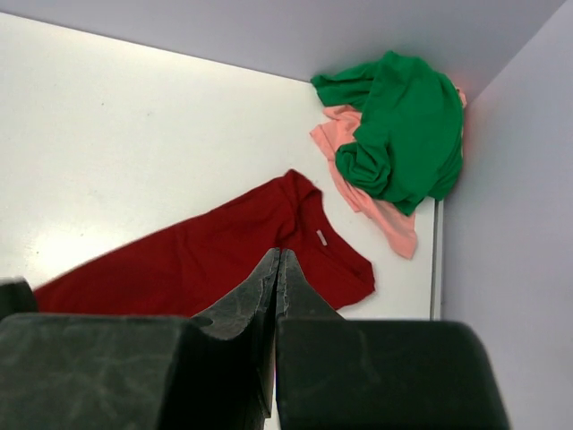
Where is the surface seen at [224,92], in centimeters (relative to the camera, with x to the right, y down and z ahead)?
(-12.8, -22.2, 64.7)

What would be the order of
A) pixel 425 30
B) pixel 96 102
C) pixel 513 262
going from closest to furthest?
1. pixel 513 262
2. pixel 425 30
3. pixel 96 102

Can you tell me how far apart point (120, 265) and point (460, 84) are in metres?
0.633

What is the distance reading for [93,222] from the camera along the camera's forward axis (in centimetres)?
53.4

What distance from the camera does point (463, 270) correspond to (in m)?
0.560

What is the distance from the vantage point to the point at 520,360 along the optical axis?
406 mm

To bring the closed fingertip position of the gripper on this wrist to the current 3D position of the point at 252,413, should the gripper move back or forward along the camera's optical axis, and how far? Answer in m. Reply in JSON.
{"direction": "back", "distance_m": 0.077}

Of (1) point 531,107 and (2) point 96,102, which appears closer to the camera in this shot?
(1) point 531,107

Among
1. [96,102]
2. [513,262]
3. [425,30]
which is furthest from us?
[96,102]

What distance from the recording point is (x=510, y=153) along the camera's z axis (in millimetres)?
503

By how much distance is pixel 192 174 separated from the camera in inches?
22.92

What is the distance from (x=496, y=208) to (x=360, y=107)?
283 millimetres

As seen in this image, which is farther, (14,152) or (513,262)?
(14,152)

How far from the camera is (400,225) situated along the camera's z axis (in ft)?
1.927

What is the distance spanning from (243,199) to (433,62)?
390 mm

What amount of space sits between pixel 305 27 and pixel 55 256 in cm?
52.1

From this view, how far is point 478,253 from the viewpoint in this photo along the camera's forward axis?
0.529 metres

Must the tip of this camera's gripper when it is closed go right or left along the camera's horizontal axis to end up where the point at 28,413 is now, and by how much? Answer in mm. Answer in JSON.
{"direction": "left", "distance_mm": 17}

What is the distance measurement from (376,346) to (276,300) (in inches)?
2.49

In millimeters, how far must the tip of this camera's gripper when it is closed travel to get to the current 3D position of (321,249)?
416

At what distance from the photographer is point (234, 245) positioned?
542 mm

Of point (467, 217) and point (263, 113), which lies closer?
point (467, 217)

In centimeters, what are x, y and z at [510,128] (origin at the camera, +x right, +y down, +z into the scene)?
(32.0, -12.5, 51.5)

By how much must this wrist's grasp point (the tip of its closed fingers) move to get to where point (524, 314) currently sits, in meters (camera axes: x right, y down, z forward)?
(0.280, 0.103, 0.266)

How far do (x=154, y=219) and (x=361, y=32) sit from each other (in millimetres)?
440

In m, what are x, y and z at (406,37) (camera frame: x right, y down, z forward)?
(0.178, -0.276, 0.548)

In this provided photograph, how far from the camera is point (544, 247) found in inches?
15.96
